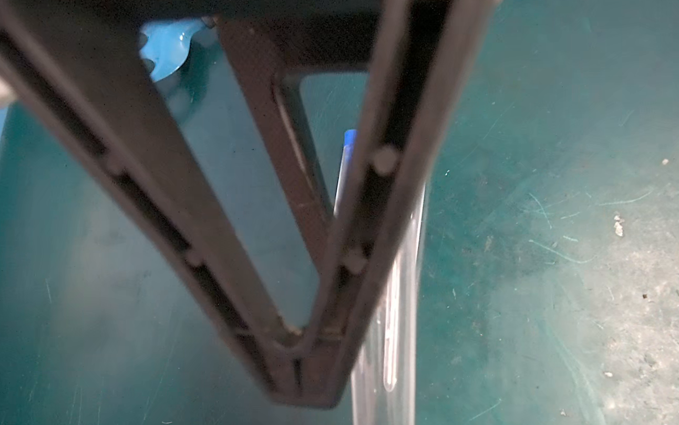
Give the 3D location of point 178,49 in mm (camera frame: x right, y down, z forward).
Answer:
(-130, -121, 335)

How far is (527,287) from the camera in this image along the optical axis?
0.633 feet

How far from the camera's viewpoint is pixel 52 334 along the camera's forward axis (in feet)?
1.061

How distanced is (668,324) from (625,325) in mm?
20

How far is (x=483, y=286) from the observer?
0.202m

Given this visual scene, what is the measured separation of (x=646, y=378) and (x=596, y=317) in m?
0.037

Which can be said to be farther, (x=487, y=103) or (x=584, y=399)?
(x=487, y=103)

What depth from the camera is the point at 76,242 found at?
0.343 meters

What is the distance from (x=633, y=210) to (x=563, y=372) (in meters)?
0.095

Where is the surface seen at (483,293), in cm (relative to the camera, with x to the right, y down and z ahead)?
(8.7, 4.6, 20.1)

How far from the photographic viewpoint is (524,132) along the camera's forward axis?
0.731 ft

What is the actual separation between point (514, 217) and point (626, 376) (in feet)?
0.330

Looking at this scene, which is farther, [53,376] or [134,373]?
[53,376]

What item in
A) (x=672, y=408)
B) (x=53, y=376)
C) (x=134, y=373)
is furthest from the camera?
(x=53, y=376)

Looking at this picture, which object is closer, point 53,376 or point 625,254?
point 625,254

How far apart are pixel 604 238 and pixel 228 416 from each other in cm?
26.3

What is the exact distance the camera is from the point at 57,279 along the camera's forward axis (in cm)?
34.0

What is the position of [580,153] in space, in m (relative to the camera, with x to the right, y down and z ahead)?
(0.146, -0.032, 0.206)

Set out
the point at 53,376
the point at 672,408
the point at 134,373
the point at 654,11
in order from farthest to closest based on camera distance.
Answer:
1. the point at 53,376
2. the point at 134,373
3. the point at 654,11
4. the point at 672,408

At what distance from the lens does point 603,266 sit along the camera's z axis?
182 millimetres

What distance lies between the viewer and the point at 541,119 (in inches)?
8.71

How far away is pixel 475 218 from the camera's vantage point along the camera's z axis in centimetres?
21.7

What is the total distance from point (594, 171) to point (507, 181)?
4.9cm
